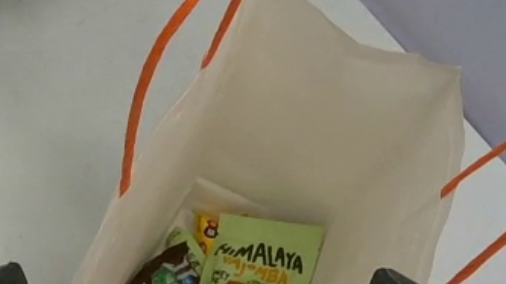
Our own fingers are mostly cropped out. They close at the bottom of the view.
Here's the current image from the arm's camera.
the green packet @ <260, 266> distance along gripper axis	17.5 centimetres
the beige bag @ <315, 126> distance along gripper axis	19.2 centimetres
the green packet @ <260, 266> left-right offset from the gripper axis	right 3.4 centimetres
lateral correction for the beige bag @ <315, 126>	right
